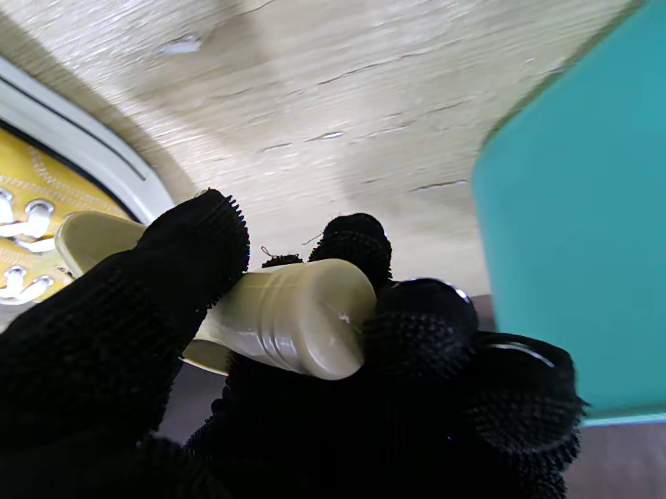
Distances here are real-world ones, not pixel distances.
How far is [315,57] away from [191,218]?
0.378 feet

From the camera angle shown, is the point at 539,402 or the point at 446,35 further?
the point at 446,35

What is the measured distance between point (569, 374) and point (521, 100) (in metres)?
0.165

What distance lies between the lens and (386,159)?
0.759ft

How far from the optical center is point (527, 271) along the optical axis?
18.7 centimetres

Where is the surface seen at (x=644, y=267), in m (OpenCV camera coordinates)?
(0.107, 0.006, 0.144)

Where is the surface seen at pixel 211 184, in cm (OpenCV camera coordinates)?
(-7.9, -4.2, 23.8)

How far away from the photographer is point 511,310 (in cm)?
19.0

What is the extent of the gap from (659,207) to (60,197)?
9.36 inches

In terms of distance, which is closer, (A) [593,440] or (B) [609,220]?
(B) [609,220]

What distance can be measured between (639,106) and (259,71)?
14.8 centimetres

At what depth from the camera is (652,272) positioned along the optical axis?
5.56 inches

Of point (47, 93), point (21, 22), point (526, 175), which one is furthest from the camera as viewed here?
point (526, 175)

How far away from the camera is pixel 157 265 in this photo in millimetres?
69

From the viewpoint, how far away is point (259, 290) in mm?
88

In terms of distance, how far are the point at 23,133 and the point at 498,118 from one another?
0.734ft

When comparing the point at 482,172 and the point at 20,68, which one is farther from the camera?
the point at 482,172

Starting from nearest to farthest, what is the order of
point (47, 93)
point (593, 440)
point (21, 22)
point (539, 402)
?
point (539, 402), point (21, 22), point (47, 93), point (593, 440)

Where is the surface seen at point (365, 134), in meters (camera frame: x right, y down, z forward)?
(0.017, -0.062, 0.212)

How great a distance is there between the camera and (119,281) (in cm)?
6.2

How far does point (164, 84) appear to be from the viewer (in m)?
0.169

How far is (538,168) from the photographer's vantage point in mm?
192

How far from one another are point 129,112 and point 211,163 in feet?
0.172
